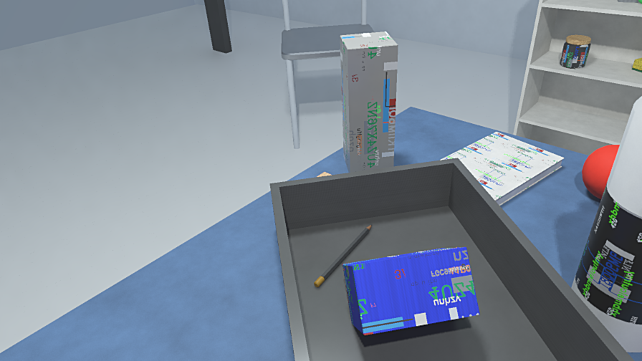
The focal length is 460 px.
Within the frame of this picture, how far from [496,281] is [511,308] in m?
0.041

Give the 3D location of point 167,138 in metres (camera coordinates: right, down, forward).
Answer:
(-0.790, -0.215, 2.346)

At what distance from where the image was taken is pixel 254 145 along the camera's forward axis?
7.334ft

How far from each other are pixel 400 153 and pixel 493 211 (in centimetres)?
29.0

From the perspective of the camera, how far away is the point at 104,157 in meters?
2.205

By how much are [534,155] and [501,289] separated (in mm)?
306

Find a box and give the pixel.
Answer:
(410, 289)

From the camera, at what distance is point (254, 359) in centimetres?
46.2

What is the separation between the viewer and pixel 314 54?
1.933m

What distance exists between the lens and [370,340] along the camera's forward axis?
47.0 cm

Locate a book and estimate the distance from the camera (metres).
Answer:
(506,165), 0.715 metres

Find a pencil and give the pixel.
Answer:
[341, 257]

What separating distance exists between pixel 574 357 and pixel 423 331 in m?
0.138

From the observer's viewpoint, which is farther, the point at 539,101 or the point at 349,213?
the point at 539,101

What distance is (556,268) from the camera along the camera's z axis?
546 mm

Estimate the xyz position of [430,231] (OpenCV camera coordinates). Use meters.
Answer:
(0.147, 0.069, 0.611)

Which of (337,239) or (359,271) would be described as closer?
(359,271)

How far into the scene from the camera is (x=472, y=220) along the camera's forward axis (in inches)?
22.96

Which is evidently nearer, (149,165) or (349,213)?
(349,213)

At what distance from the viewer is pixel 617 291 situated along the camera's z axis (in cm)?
42.0
